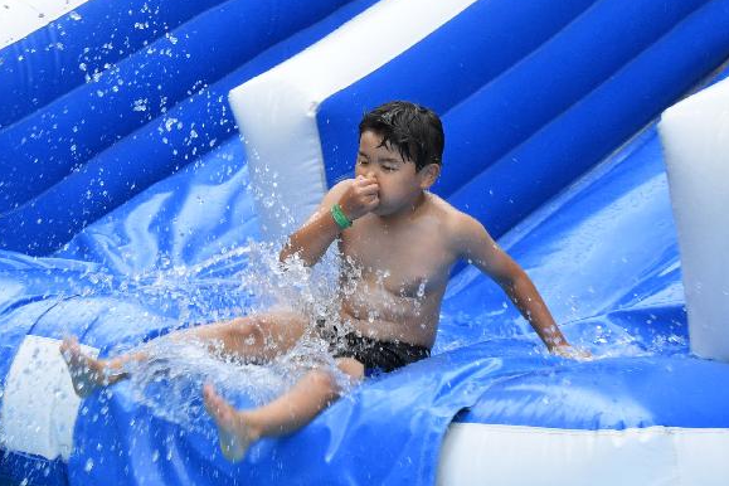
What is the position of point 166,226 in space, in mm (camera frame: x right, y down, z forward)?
(-446, -38, 6913)

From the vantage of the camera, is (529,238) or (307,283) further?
(529,238)

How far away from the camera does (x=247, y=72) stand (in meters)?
7.41

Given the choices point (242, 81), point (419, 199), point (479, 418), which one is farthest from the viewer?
point (242, 81)

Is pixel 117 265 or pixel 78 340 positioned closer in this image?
pixel 78 340

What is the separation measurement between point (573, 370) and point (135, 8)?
2.91 m

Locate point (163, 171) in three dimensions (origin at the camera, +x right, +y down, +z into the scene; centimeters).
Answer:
(-48, -17, 728)

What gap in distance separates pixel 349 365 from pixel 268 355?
25 centimetres

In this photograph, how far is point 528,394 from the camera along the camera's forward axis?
428 cm

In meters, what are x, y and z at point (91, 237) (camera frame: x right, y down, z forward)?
(-0.62, -0.01, 6.91)

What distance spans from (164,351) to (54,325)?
0.56 meters

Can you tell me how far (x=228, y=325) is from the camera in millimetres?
4922

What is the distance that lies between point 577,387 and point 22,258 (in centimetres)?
236

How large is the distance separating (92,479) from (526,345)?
76cm

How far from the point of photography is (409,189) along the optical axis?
491 cm

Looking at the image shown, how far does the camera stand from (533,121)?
21.1 ft

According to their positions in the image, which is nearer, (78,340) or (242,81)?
(78,340)

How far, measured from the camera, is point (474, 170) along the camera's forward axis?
6240mm

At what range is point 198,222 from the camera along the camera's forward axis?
22.6 feet

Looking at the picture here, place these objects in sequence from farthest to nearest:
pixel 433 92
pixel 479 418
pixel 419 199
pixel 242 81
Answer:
pixel 242 81, pixel 433 92, pixel 419 199, pixel 479 418

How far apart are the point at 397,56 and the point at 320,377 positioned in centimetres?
149

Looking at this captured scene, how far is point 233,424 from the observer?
4.41 meters

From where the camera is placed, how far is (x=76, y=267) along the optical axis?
6.29 m
